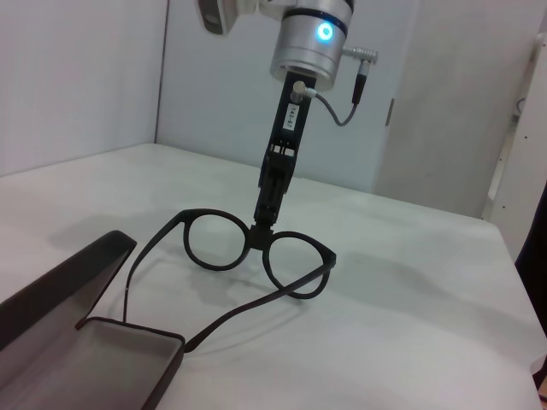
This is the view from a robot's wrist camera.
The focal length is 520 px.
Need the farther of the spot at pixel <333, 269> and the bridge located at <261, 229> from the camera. My answer is the spot at pixel <333, 269>.
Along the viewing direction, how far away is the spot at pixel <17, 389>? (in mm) Roughly 283 mm.
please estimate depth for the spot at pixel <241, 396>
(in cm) Approximately 31.2 cm.
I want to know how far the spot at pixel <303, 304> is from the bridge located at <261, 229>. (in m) Straight line: 0.073 m.
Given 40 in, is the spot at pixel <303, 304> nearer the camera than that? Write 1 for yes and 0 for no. 1
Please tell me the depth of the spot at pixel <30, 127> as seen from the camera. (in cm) Somewhere near 62.7 cm.
